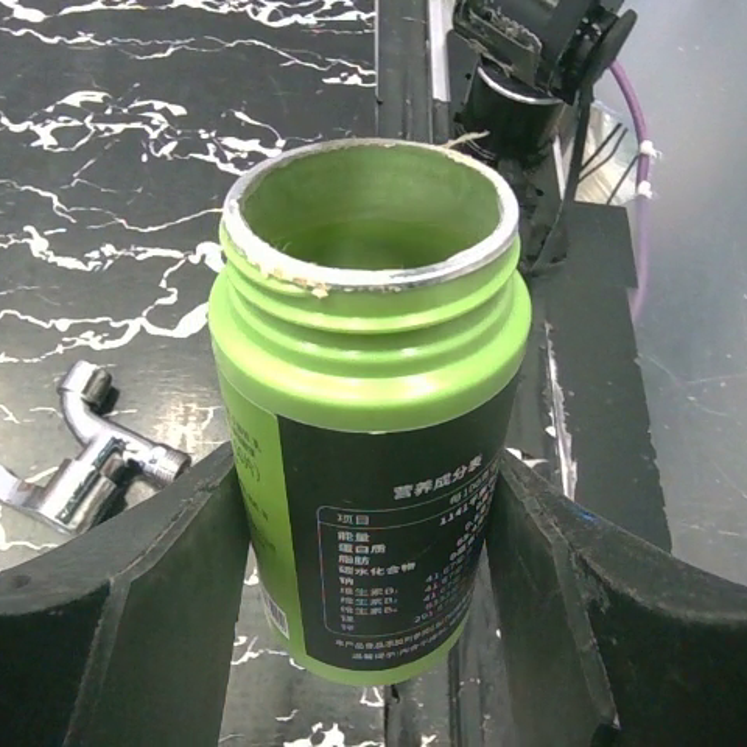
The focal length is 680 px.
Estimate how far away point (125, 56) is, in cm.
45.8
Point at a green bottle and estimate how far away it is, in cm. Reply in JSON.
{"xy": [368, 294], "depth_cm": 7.9}
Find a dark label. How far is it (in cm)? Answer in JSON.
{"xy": [391, 490], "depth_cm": 9.8}
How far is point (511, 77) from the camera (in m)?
0.380
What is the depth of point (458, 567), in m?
0.122
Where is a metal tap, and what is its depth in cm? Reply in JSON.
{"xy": [120, 452], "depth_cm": 32.7}
